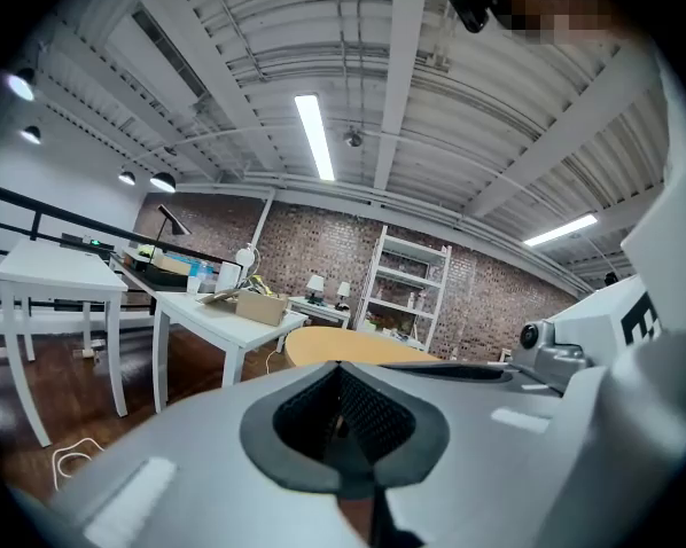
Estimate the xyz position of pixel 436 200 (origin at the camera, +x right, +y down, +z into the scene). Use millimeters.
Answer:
(1656, -1307, 2740)

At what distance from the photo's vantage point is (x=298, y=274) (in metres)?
2.898

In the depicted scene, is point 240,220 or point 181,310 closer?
point 181,310

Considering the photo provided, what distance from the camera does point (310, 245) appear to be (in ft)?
9.671

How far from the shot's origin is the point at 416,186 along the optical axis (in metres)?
2.576

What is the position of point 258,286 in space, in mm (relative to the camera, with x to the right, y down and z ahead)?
(-463, 66, 887)

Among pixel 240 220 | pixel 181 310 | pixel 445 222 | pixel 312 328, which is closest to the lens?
pixel 181 310

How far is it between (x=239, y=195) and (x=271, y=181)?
1023 mm

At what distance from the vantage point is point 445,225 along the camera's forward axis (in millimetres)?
2836

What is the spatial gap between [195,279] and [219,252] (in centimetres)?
291.4

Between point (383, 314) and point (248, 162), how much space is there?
3.696 meters

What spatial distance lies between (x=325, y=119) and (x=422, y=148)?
1268mm

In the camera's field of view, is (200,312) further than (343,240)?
No

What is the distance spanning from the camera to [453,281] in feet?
8.902

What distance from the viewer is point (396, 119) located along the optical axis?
4.117 ft

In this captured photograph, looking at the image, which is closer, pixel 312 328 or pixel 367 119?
pixel 312 328

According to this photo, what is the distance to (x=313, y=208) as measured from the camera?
3034mm

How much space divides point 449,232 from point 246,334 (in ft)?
10.933

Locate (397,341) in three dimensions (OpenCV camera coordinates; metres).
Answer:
(0.689, 0.841, 2.048)

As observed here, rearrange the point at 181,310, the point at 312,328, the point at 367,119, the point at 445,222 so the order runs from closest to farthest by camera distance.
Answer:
the point at 181,310, the point at 312,328, the point at 367,119, the point at 445,222

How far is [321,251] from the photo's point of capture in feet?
9.593

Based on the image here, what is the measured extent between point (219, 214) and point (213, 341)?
3774 mm

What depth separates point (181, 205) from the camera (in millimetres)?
3314
